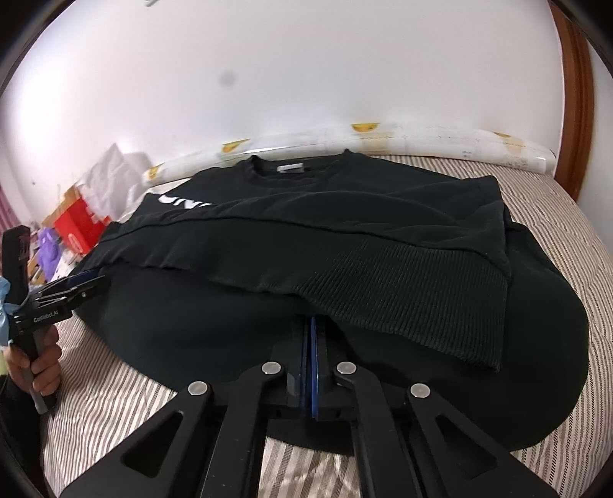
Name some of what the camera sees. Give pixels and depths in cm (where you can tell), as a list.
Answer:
- striped bed cover (555, 199)
- black sweatshirt (345, 245): 13.1 cm

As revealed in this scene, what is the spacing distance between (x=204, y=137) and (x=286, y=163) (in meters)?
0.237

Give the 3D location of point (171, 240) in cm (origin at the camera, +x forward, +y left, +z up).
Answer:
(18.1, 12.3, 1.6)

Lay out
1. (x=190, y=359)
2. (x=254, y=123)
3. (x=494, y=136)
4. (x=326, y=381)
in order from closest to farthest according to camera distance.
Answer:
1. (x=326, y=381)
2. (x=190, y=359)
3. (x=494, y=136)
4. (x=254, y=123)

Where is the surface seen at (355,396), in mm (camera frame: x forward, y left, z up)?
(64, -13, -43)

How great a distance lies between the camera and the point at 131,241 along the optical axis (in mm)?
210

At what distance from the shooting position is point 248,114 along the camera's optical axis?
366 millimetres

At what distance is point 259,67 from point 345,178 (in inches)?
10.45

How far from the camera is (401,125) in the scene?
31.4 centimetres

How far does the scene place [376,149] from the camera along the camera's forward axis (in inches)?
12.31

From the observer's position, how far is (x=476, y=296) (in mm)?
97

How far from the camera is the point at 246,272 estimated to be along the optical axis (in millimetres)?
142

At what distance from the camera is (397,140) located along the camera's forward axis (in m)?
0.301

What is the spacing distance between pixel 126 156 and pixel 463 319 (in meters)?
0.723

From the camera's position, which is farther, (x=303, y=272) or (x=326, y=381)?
(x=303, y=272)

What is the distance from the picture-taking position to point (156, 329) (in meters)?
0.144

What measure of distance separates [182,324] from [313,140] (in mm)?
315

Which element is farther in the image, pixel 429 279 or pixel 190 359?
pixel 190 359
